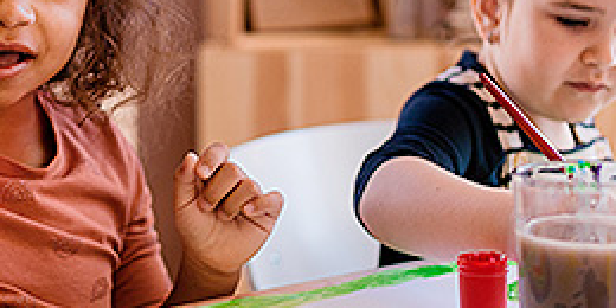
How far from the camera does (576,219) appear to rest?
0.84 meters

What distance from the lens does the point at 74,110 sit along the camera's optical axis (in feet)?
4.29

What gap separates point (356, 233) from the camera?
145cm

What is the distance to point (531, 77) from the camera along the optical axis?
4.24 feet

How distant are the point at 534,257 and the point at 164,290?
0.51 metres

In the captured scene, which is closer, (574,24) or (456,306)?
(456,306)

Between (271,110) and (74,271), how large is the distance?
100 centimetres

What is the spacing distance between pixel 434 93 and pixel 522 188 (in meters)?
0.47

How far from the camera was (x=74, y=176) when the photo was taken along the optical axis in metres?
1.22

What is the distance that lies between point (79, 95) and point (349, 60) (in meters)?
0.87

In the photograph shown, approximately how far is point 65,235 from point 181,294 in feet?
0.38

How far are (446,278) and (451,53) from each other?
114 centimetres

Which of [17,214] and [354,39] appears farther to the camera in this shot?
[354,39]

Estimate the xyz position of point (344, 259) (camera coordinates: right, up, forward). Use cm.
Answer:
(4, -11, 143)

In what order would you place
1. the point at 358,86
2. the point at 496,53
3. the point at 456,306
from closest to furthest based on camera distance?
the point at 456,306, the point at 496,53, the point at 358,86

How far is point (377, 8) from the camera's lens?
245 cm

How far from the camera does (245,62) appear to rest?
84.6 inches

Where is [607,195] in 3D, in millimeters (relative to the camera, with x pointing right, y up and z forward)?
(184, -26, 833)

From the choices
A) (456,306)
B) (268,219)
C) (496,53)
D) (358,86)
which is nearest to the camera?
(456,306)

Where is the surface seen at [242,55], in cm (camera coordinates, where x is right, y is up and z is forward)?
(-10, 16, 215)

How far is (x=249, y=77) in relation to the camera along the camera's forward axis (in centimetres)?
215

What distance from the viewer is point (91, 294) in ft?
3.90
